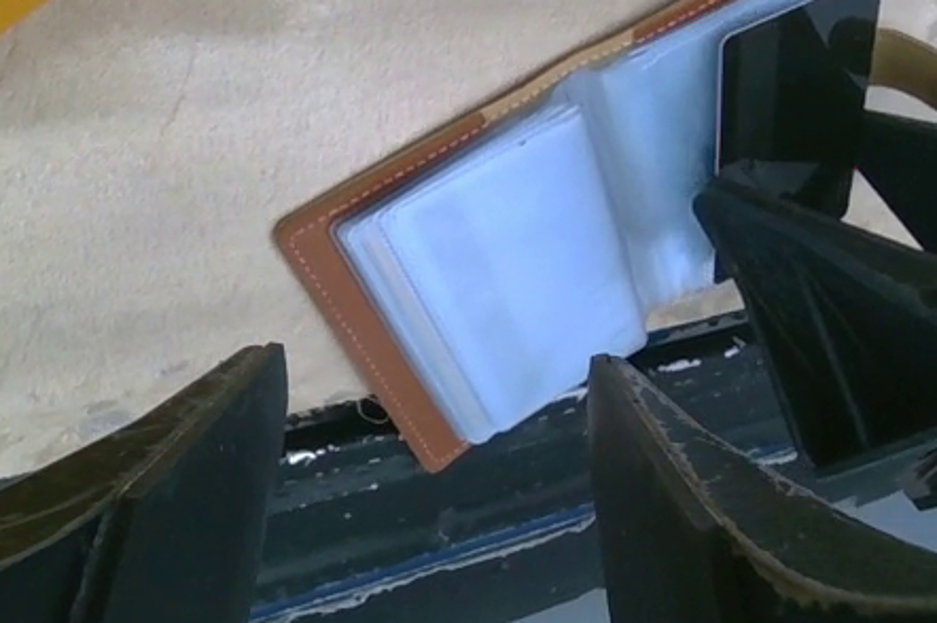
Is the gripper pointing at the brown card holder at (308, 246) tightly enough, meaning within 3 cm?
No.
How far from the camera would you say the brown card holder at (308, 246) is?
About 21.6 cm.
